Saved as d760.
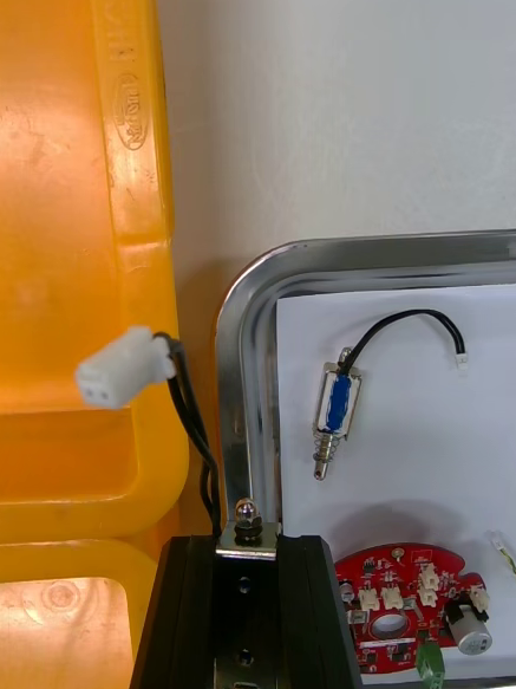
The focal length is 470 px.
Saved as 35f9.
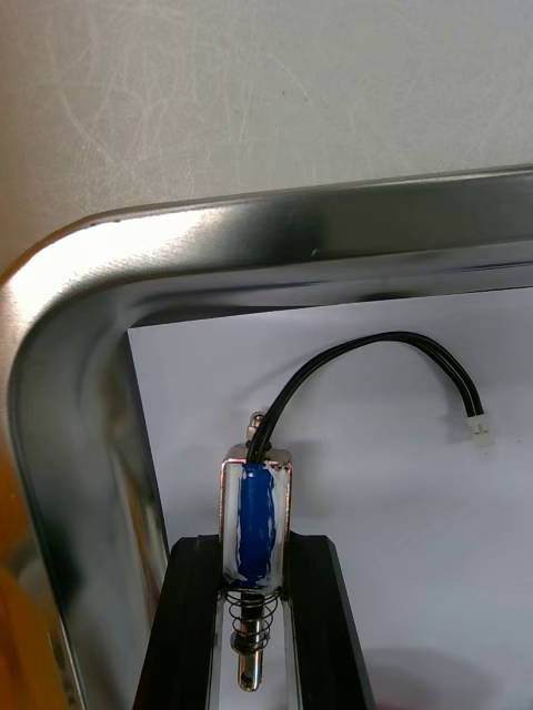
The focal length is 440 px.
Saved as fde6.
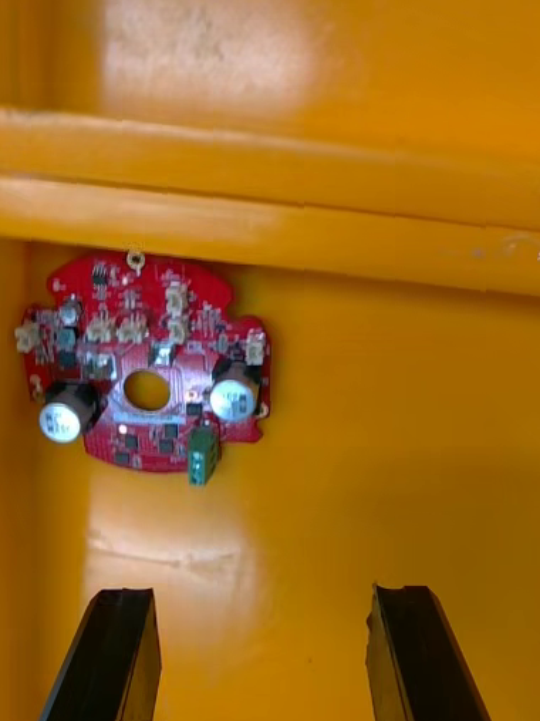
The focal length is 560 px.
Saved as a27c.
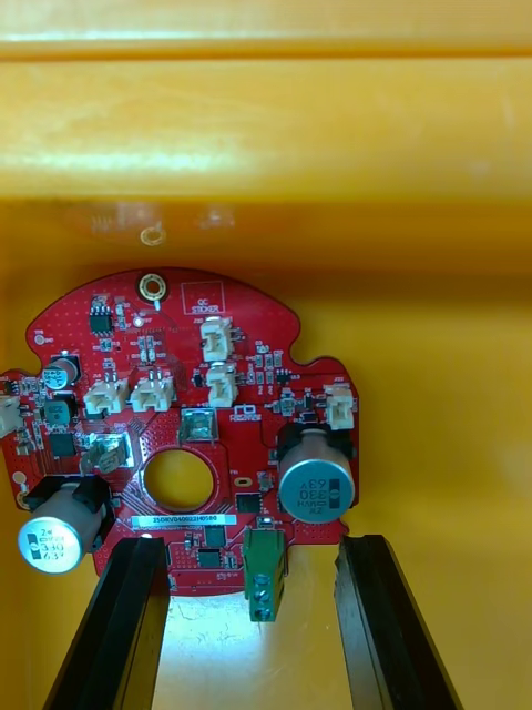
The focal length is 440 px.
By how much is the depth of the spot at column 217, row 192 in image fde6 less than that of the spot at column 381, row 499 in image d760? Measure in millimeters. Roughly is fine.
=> 93mm
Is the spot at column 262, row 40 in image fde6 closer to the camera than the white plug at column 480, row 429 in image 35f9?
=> no
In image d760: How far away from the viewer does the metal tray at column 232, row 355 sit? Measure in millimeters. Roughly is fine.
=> roughly 179mm
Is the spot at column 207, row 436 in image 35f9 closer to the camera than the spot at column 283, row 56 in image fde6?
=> yes
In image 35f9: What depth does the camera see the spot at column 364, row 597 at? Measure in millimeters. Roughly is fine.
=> roughly 120mm
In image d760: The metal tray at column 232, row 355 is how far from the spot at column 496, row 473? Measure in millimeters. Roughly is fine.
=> roughly 145mm
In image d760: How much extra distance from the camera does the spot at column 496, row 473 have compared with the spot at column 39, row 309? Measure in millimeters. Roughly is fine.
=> roughly 30mm
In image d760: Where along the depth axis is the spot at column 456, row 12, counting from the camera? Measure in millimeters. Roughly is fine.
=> roughly 183mm
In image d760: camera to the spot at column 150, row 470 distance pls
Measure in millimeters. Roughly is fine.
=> roughly 144mm
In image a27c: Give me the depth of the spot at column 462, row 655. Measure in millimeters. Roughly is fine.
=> roughly 118mm
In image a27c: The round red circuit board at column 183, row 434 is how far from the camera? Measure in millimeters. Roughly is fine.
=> roughly 106mm
